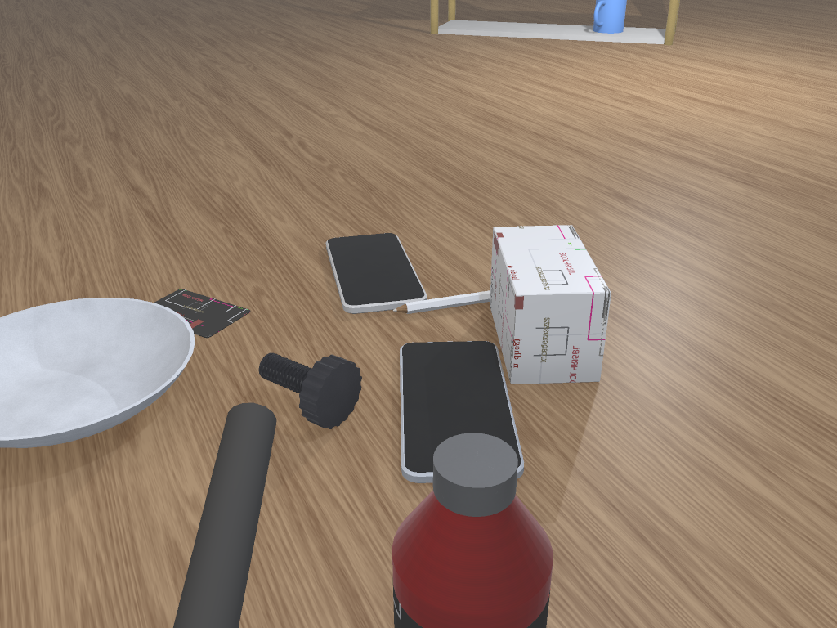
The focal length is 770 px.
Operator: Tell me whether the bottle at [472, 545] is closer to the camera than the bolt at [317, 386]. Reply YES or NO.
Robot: YES
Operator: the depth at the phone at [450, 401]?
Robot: 53.5 centimeters
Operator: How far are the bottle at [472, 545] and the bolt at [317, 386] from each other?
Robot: 24.6 centimeters
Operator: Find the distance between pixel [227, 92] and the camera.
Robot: 140.4 centimeters
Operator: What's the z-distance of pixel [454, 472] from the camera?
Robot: 26.5 centimeters
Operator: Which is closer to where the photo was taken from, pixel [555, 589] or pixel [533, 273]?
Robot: pixel [555, 589]
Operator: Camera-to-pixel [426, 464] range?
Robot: 47.6 centimeters
